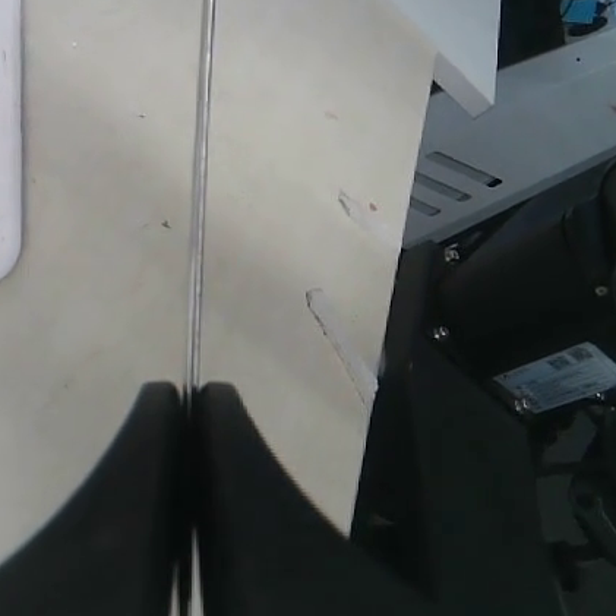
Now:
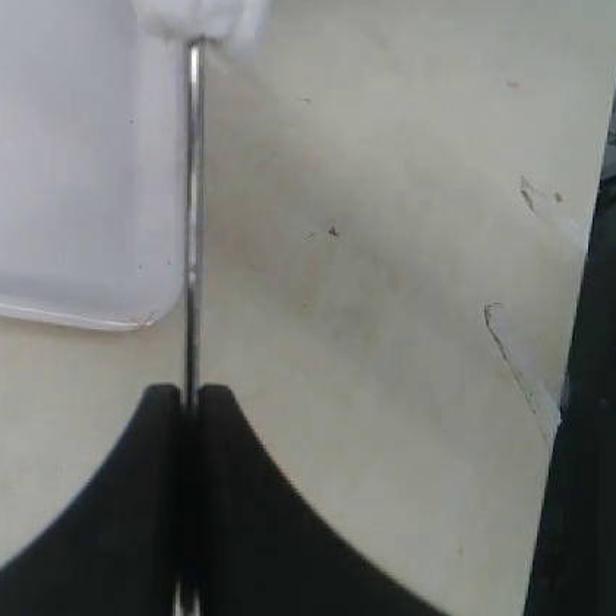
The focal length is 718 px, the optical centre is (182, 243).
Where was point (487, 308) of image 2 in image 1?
[309, 292]
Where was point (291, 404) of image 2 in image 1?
[125, 365]
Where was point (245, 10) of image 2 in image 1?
moved
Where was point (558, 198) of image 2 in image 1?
[372, 207]
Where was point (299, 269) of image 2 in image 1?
[133, 253]
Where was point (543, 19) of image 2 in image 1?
[356, 65]
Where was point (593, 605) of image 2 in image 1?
[414, 545]
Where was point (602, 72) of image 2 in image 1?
[410, 109]
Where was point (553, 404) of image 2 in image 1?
[371, 373]
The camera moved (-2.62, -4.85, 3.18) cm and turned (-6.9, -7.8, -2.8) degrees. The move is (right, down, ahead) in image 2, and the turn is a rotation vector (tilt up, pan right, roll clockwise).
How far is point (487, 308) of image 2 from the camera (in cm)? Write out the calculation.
In image 1: (309, 292)
Lens distortion: small
Corrected for the turn = (309, 292) rotated by (6.9, 7.8, 2.8) degrees = (412, 214)
Parallax in y = 214 - 308 = -94 px
Pixels from centre = 214 - 243 = -29 px
Depth = (focal length · move down - pixels from centre · move ahead) / parallax = (718 · (-4.85) - (-29) · 3.18) / (-94) = (-3482.3 - (-92.22)) / (-94) = -3390.08 / (-94) = 36.1 cm
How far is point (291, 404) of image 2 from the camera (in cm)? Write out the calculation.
In image 1: (125, 365)
Lens distortion: small
Corrected for the turn = (125, 365) rotated by (6.9, 7.8, 2.8) degrees = (219, 277)
Parallax in y = 277 - 404 = -127 px
Pixels from centre = 277 - 243 = 34 px
Depth = (focal length · move down - pixels from centre · move ahead) / parallax = (718 · (-4.85) - 34 · 3.18) / (-127) = (-3482.3 - 108.12) / (-127) = -3590.42 / (-127) = 28.3 cm
